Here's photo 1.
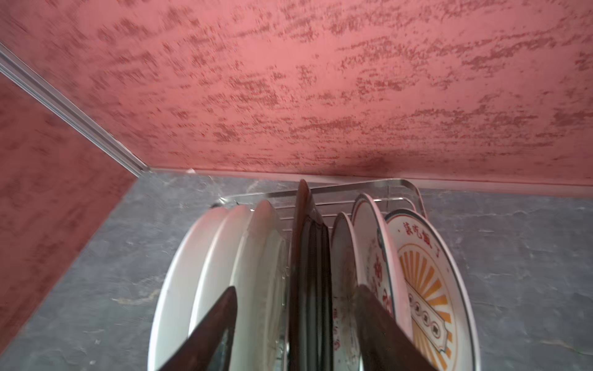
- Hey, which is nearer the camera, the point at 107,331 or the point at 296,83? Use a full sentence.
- Between the point at 296,83 and the point at 107,331, the nearer to the camera turns out to be the point at 296,83.
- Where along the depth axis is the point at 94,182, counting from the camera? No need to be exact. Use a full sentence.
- Measured from the camera, the point at 94,182 is 0.60 m away.
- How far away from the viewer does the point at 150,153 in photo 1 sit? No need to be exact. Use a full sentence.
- The depth of the point at 150,153 in photo 1 is 0.63 m.
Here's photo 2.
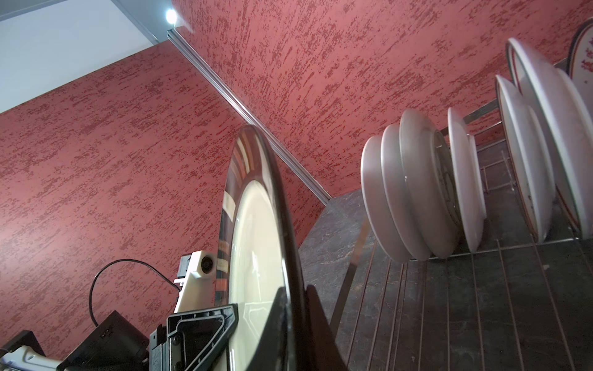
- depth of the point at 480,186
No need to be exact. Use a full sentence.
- The depth of the point at 480,186 is 0.23 m.
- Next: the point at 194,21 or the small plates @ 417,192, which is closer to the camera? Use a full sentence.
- Of the two, the point at 194,21 and the small plates @ 417,192, the one nearest the camera is the small plates @ 417,192.
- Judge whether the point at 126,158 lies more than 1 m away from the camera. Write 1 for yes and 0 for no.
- 0
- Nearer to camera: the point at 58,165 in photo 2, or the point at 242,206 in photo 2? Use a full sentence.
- Of the point at 242,206 in photo 2 and the point at 58,165 in photo 2, the one nearer the lens is the point at 242,206 in photo 2.
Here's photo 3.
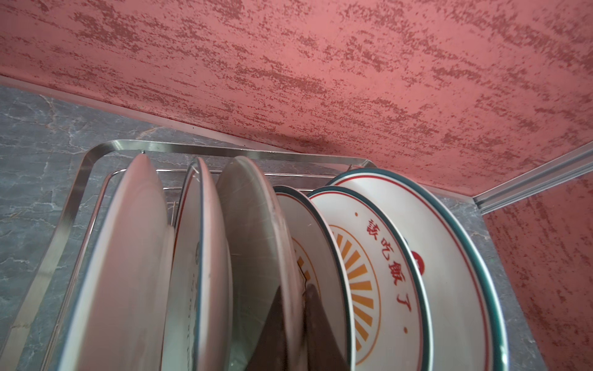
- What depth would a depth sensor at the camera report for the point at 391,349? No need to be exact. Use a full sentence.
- The point at 391,349 has a depth from the camera of 0.14 m.
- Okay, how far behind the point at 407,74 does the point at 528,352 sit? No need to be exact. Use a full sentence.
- From the camera, the point at 528,352 is more distant than the point at 407,74 by 0.06 m.
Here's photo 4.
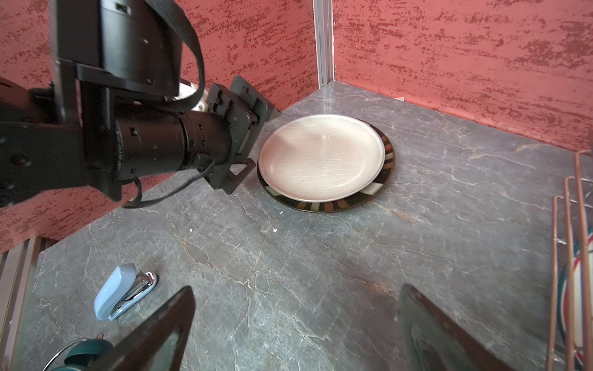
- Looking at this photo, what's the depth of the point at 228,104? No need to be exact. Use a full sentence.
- The distance from the camera to the point at 228,104 comes out to 0.23 m.
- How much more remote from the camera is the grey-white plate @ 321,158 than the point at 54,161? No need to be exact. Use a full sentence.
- The grey-white plate @ 321,158 is farther from the camera than the point at 54,161 by 0.24 m.
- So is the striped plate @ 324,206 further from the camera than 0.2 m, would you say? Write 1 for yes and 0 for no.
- 1
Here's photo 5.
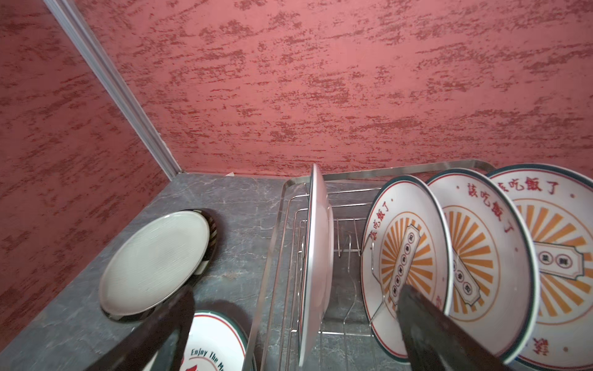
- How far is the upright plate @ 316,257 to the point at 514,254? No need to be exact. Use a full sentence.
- In the real scene, the upright plate @ 316,257 and the point at 514,254 are separated by 0.15 m, point to point.
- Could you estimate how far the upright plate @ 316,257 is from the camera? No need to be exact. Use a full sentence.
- From the viewpoint of this photo, the upright plate @ 316,257 is 0.16 m away.
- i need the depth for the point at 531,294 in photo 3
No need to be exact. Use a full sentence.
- The point at 531,294 in photo 3 sits 0.42 m from the camera.
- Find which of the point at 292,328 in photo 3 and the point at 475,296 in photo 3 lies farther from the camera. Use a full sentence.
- From the camera's viewpoint, the farther of the point at 292,328 in photo 3 and the point at 475,296 in photo 3 is the point at 475,296 in photo 3.
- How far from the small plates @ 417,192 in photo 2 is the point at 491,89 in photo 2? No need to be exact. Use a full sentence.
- A straight line from the point at 491,89 in photo 2 to the small plates @ 417,192 in photo 2 would be 0.34 m long.
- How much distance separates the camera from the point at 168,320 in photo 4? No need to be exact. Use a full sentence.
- Measured from the camera, the point at 168,320 in photo 4 is 0.08 m away.
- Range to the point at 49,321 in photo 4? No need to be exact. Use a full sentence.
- The distance from the camera to the point at 49,321 in photo 4 is 0.26 m.
